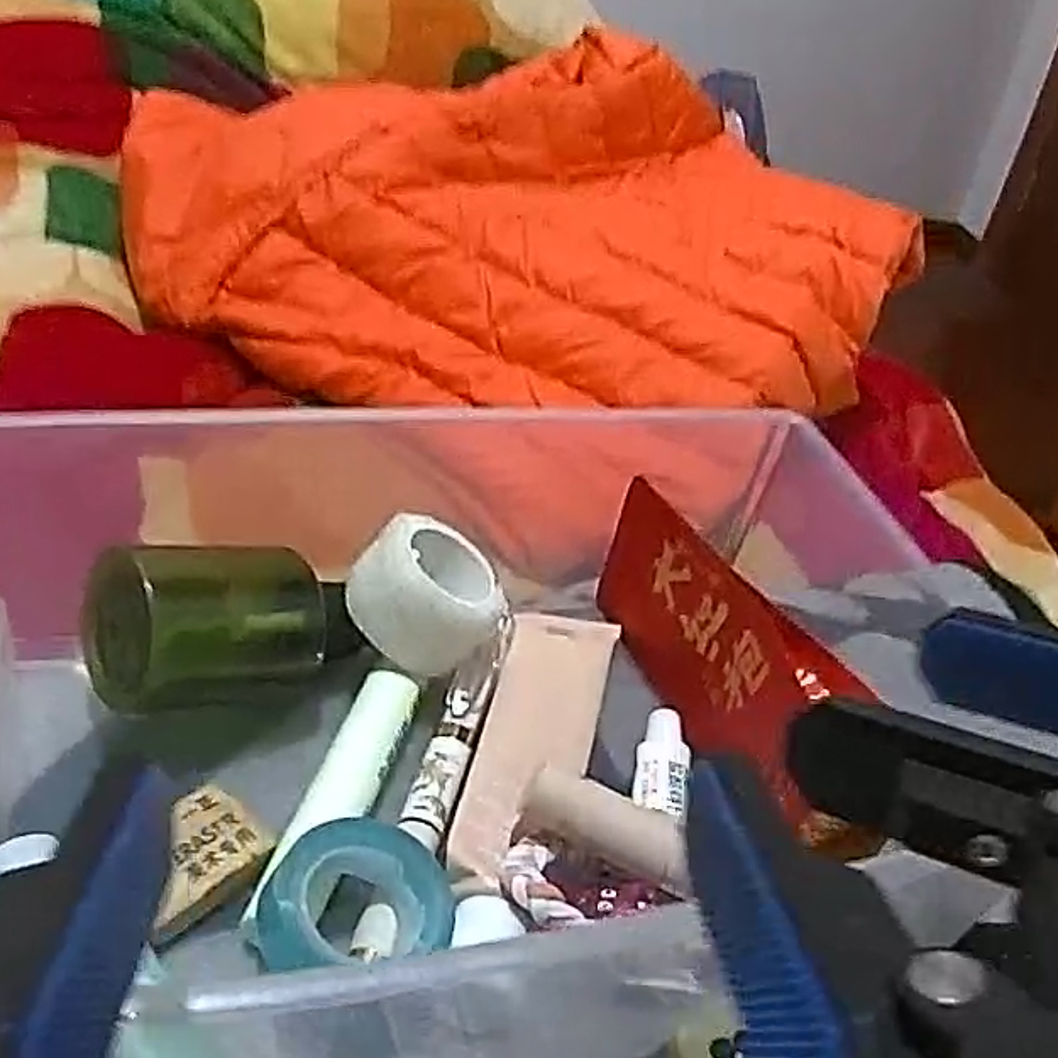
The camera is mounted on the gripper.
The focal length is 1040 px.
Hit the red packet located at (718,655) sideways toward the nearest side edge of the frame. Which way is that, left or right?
right
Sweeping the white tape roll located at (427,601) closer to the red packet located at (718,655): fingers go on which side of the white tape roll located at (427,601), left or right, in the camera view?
left
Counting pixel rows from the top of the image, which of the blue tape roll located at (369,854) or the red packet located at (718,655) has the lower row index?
the red packet
